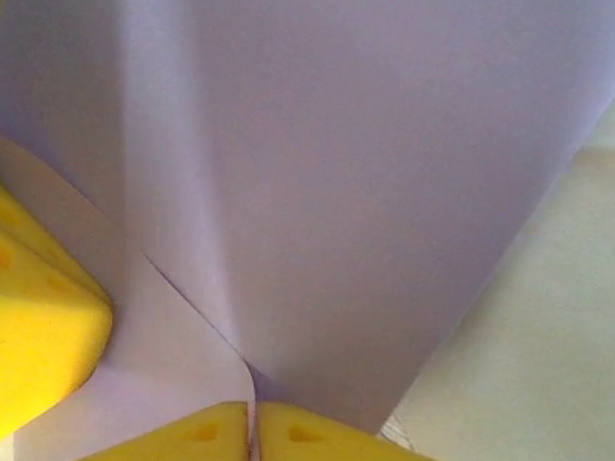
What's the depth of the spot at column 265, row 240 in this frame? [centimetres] That's 9.7 centimetres.
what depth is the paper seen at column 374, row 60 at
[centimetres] Its depth is about 8.9 centimetres.
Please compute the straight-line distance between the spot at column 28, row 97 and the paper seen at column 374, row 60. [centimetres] About 6.6 centimetres apart.
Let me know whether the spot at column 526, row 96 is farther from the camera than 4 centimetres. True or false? true
